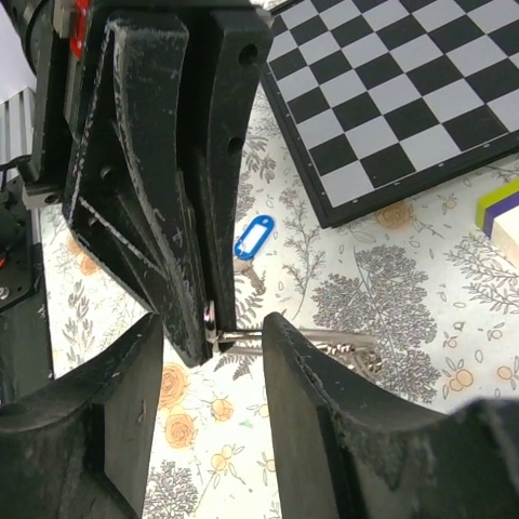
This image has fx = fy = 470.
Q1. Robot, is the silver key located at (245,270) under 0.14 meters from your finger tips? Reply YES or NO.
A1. NO

